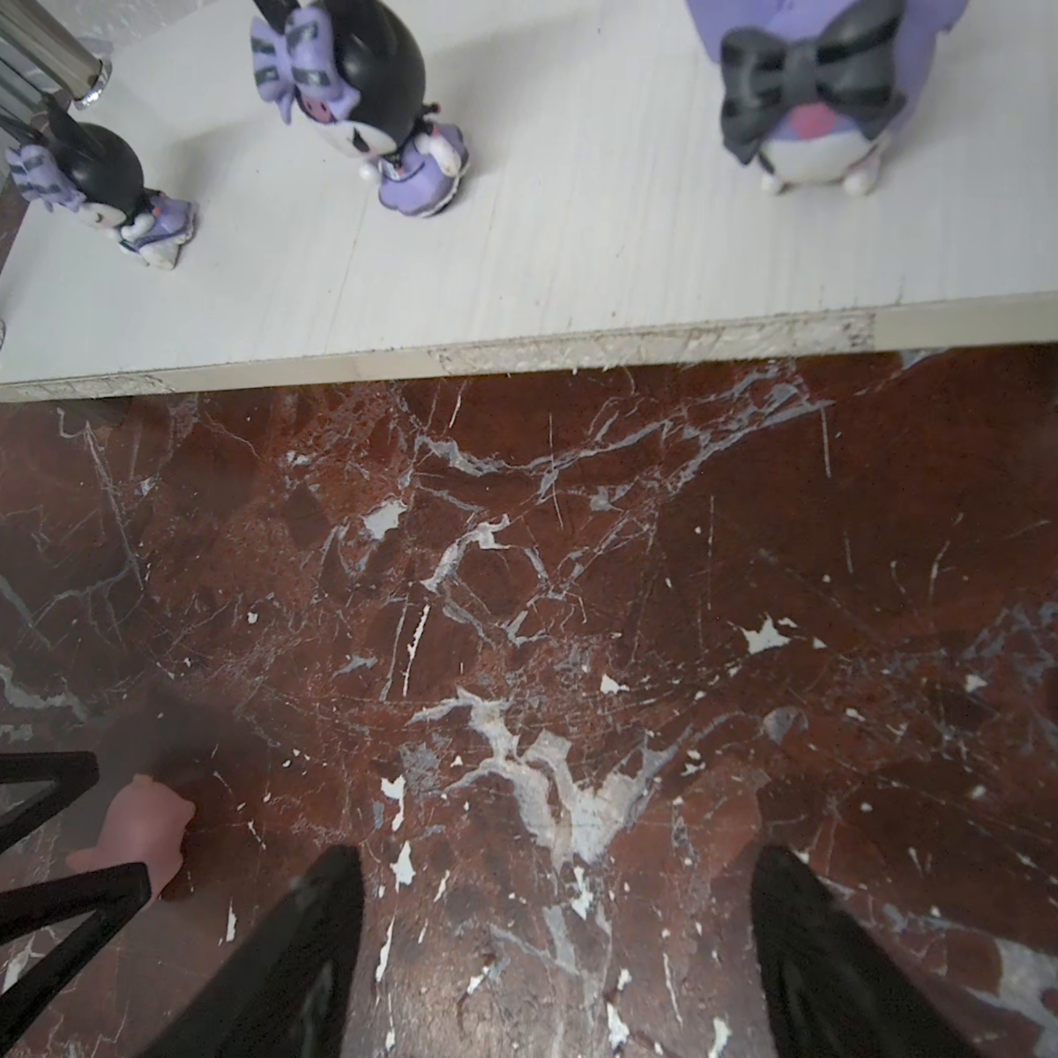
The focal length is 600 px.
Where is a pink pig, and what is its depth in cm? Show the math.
Pixel: (145, 824)
Edge pixels: (106, 816), (176, 871)
Size in the image = sqrt((176 - 106)^2 + (871 - 816)^2) = 89 px
Real size ≈ 3.4 cm
Depth = focal length * real size / size in the image = 600 * 3.4 / 89 = 22.9 cm
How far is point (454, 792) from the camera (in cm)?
20.6
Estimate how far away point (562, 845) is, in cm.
18.7
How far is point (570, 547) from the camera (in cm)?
21.2
